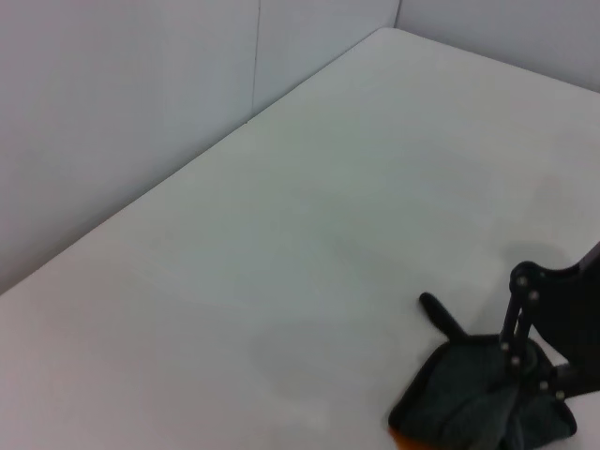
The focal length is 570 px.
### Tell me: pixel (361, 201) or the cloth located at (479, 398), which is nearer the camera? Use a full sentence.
Of pixel (361, 201) and the cloth located at (479, 398), the camera is closer to the cloth located at (479, 398).

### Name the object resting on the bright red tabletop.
The tabletop is whitish, not red; a dark fabric-like item is on it

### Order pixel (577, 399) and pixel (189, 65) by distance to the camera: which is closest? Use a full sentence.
Between pixel (577, 399) and pixel (189, 65), the lens is nearest to pixel (577, 399).

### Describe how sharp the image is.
Slightly blurry and soft

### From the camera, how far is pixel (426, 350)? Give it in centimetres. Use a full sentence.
In this image, the depth of pixel (426, 350) is roughly 41.6 cm.

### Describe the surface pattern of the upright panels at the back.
Plain, with thin vertical seams

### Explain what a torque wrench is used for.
A torque wrench is used to tighten a bolt or nut to a specific torque.

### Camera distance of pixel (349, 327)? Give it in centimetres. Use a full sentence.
The estimated depth of pixel (349, 327) from the camera is 42.3 cm.

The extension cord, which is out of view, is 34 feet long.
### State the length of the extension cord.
34 feet

